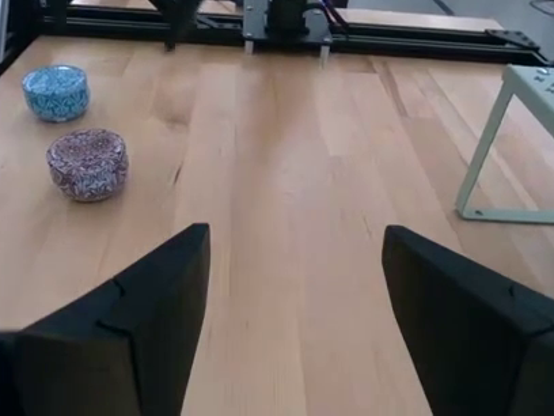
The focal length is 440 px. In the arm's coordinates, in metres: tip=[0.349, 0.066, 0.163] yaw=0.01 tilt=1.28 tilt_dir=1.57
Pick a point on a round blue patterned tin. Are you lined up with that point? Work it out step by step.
Round blue patterned tin: at (54, 83)
Going straight down, the gripper lands: below the picture
Offset right in the picture ≈ -0.214 m
Offset up in the picture ≈ 0.325 m
Picture right, in the arm's axes = (cos(yaw), sin(yaw)) = (cos(0.01), sin(0.01)) = (1.000, 0.010)
Picture up, in the arm's axes = (-sin(yaw), cos(yaw)) = (-0.010, 1.000)
Move = offset right * picture right + offset up * picture up = -0.214 * (1.000, 0.010) + 0.325 * (-0.010, 1.000) = (-0.217, 0.323) m
New position = tip + move = (0.349, 0.066) + (-0.217, 0.323) = (0.132, 0.389) m
Distance to move = sqrt((-0.217)^2 + 0.323^2) = 0.389 m
Lined up (within 0.02 m)? 0.389 >= 0.02, so no
